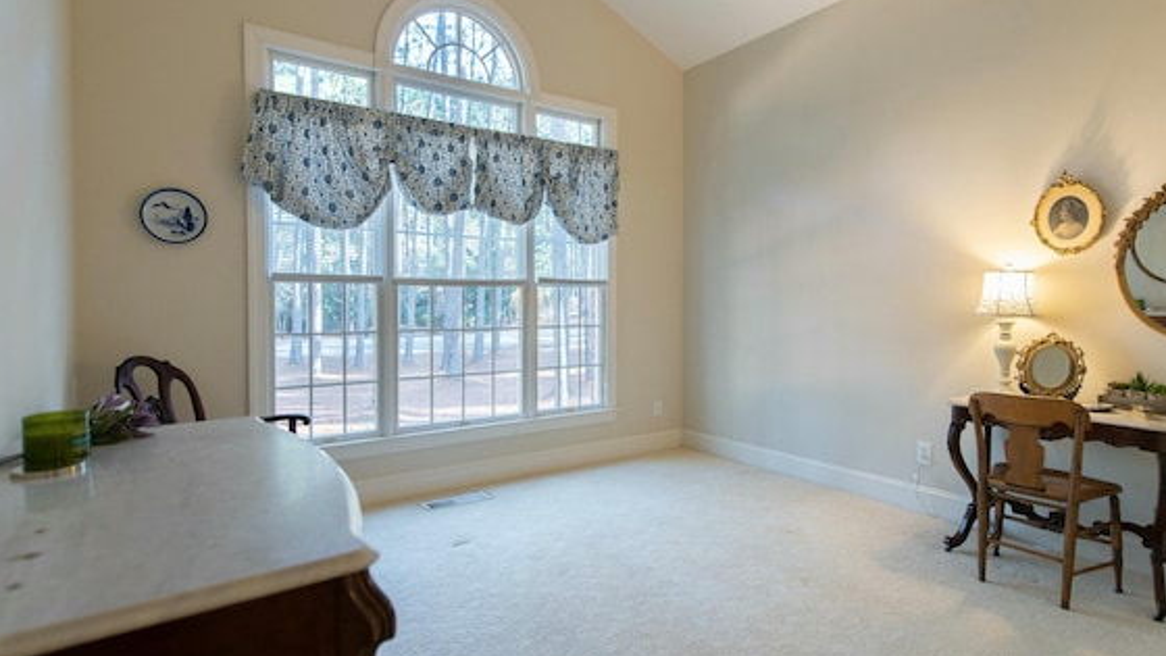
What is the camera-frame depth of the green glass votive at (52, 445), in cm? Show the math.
Opposite edges: (22, 441), (90, 441)
True size parallel to the image plane ≈ 15.6 cm
Apparent size = 90 - 22 = 68 px
Focal length ≈ 620 px
Distance = focal length · true size / apparent size = 620 · 15.6 / 68 = 142.2 cm
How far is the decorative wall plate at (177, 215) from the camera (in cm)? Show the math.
Opposite edges: (138, 215), (208, 215)
True size parallel to the image plane ≈ 36.2 cm
Apparent size = 208 - 138 = 70 px
Distance = focal length · true size / apparent size = 620 · 36.2 / 70 = 320.6 cm
